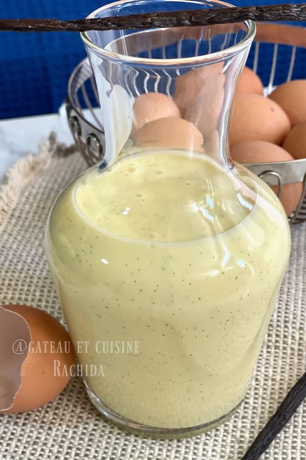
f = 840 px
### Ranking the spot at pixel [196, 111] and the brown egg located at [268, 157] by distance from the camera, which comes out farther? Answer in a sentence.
The brown egg located at [268, 157] is the more distant one.

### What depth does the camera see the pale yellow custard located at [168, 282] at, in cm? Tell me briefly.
34.7cm from the camera.

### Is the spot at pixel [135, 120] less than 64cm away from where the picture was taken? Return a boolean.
true

